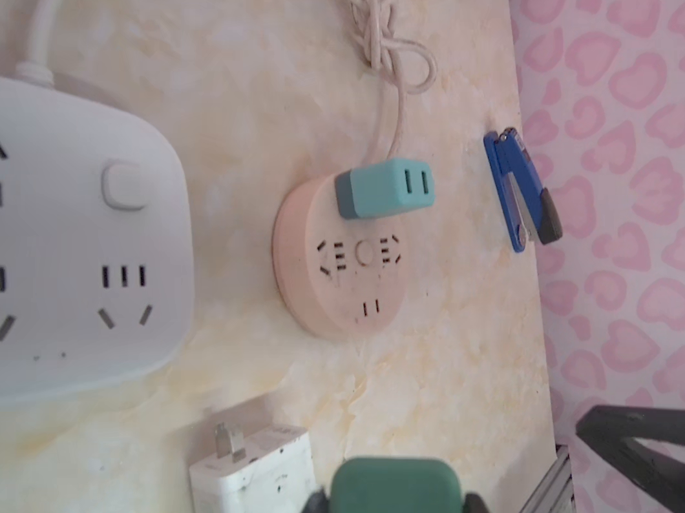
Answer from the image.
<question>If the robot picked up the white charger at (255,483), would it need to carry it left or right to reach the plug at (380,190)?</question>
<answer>right</answer>
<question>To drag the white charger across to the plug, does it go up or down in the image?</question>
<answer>up</answer>
